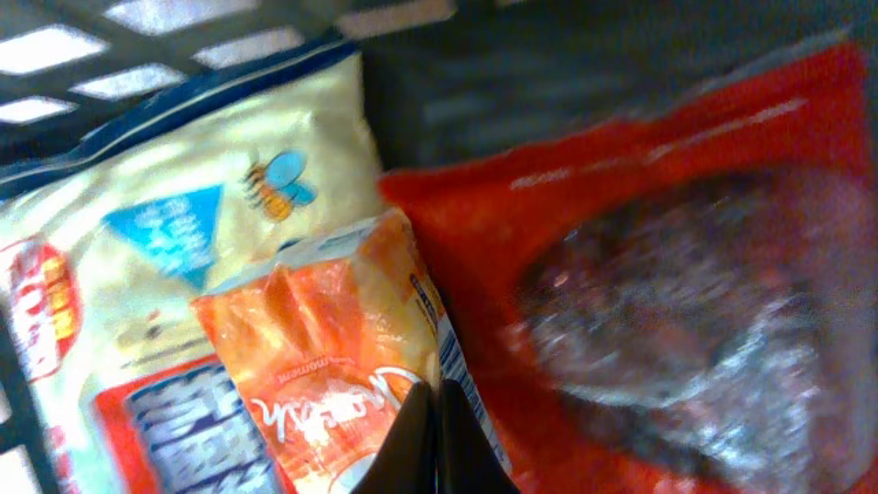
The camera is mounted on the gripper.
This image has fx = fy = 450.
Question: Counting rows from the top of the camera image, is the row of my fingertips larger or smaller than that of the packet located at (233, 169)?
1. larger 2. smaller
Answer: 1.

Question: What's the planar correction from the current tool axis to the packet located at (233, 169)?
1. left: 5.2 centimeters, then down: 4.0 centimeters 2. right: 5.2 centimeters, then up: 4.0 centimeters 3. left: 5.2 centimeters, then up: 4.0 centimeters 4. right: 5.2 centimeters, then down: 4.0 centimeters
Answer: 3.

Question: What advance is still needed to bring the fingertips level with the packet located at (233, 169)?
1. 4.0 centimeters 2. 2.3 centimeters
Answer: 1.

